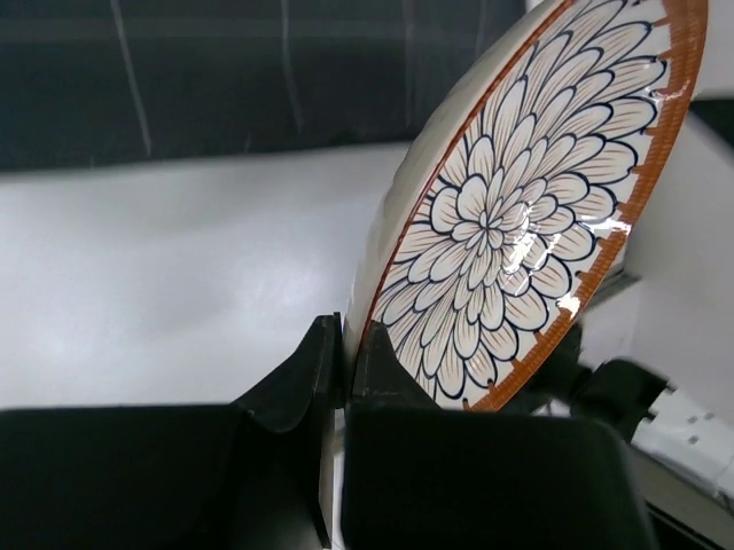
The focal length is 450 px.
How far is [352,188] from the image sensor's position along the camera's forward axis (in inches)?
14.11

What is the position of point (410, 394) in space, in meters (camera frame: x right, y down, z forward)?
(0.008, 0.022, 0.085)

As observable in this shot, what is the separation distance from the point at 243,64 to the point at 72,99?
95 mm

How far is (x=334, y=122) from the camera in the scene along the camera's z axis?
314 mm

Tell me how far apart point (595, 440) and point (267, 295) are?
0.32 metres

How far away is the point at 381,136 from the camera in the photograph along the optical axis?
352 millimetres

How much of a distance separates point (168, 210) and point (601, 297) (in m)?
0.64

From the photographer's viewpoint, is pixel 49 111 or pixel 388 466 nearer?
pixel 388 466

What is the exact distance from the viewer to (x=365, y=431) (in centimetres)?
3.3

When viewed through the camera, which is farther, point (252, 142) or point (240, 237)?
point (240, 237)

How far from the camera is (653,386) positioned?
19.69 inches

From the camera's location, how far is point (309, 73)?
0.30 metres

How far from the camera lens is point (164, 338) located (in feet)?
0.98

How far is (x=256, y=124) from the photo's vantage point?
0.933 feet

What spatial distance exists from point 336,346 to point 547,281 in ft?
0.47

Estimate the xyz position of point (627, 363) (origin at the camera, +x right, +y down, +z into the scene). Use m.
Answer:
(0.310, 0.100, 0.530)

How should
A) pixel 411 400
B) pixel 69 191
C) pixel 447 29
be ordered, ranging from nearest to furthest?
pixel 411 400, pixel 69 191, pixel 447 29
